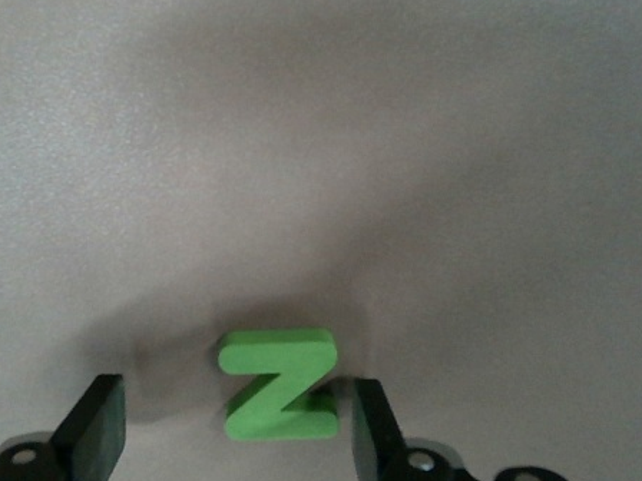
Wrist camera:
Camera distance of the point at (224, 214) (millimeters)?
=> 144 millimeters
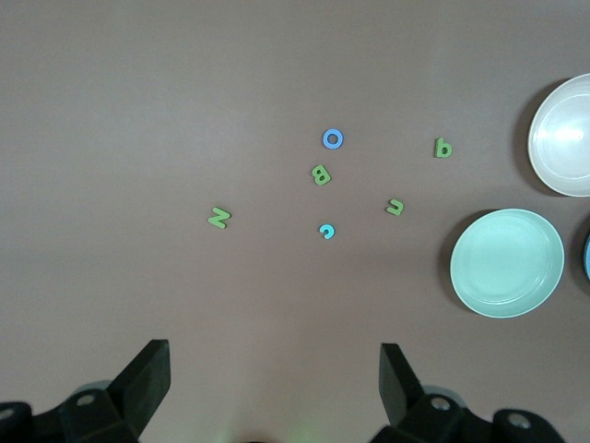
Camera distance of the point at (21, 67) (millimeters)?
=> 594 millimeters
